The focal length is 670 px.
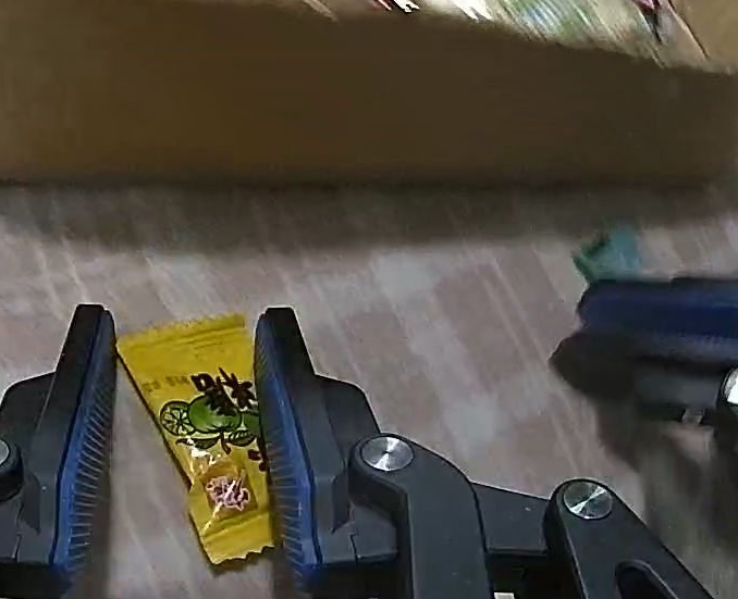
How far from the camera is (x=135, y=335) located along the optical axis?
0.124 m

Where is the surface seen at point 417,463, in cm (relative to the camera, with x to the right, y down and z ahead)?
(0.7, 2.1, 8.6)

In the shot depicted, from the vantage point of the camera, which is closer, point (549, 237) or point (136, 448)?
point (136, 448)

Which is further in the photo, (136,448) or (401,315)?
(401,315)

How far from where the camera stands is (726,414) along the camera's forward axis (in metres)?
0.128

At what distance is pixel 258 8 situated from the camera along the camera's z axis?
9.0 cm

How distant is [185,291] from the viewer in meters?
0.134

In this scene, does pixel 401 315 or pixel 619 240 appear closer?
pixel 401 315

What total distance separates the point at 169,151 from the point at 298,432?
65 millimetres

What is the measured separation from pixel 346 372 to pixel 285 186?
0.150 ft

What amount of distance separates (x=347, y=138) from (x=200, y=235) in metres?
0.037

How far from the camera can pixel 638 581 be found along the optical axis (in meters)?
0.071

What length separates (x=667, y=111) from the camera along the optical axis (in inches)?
6.19

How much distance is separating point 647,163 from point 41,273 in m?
0.169

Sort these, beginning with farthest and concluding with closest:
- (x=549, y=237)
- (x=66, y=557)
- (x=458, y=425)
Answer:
(x=549, y=237)
(x=458, y=425)
(x=66, y=557)

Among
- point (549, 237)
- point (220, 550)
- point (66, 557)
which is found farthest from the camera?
point (549, 237)

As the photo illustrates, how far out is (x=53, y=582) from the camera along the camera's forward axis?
0.069m

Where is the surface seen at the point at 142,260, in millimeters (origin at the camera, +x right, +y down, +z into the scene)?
(-46, -8, 132)

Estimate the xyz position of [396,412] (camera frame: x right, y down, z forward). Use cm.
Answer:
(0.7, 2.4, 14.3)

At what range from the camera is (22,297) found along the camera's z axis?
0.118 metres

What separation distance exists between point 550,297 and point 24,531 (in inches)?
5.46

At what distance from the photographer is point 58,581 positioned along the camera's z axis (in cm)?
6.9

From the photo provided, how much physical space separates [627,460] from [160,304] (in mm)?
123
